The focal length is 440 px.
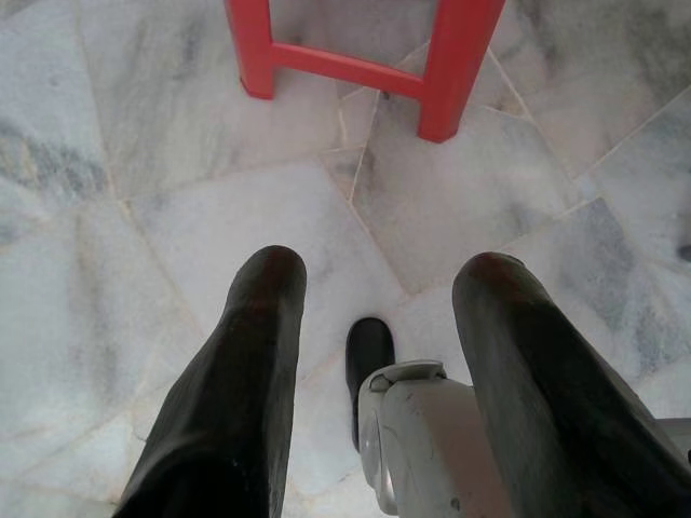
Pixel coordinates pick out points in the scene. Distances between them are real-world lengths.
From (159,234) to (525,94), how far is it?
2.000 ft

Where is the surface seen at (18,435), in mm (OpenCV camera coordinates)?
(-487, 257, 646)

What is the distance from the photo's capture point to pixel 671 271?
0.669m

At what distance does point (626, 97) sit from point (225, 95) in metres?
0.635

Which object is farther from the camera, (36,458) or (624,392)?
(36,458)

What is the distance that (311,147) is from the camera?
2.218 feet

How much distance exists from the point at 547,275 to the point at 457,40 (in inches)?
14.94

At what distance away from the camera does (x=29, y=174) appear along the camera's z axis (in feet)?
2.218

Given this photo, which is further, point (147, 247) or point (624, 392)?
point (147, 247)

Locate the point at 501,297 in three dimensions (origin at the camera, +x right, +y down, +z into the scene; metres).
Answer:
(0.029, 0.007, 0.084)

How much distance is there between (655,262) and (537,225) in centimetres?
19.2

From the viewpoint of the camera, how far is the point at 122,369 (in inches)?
25.62

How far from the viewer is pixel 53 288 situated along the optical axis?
2.170ft

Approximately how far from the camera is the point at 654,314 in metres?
0.664

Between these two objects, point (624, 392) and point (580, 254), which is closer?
point (624, 392)

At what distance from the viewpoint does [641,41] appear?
70.0 cm

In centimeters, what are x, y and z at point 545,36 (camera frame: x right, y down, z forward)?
(31.6, -36.1, 69.9)

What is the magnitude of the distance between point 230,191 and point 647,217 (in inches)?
25.37

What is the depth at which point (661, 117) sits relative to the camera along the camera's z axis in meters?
0.689

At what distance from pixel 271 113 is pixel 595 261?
54.8cm

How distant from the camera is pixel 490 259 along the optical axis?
0.098 meters
